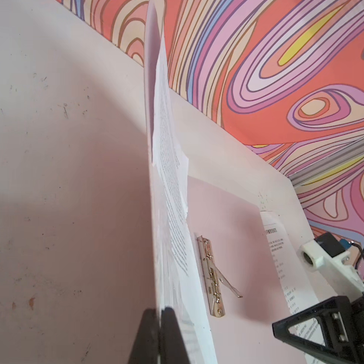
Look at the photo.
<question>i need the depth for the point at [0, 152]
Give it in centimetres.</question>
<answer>21</answer>
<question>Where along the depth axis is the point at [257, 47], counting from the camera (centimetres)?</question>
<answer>55</answer>
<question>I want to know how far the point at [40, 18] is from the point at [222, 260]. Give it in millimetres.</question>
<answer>418</answer>
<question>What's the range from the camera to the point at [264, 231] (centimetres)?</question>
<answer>55</answer>
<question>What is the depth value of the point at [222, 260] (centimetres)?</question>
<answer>39</answer>
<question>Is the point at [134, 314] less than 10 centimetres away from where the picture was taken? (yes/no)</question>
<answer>No</answer>
